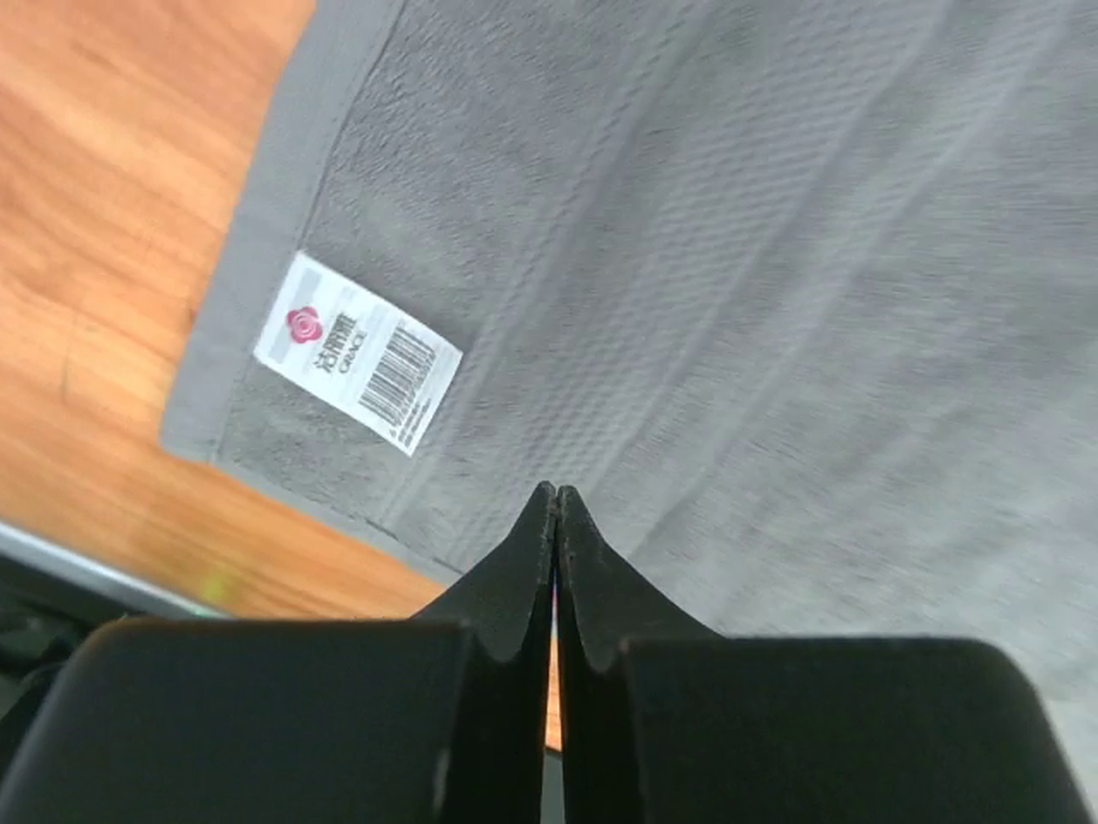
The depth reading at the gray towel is 7 inches.
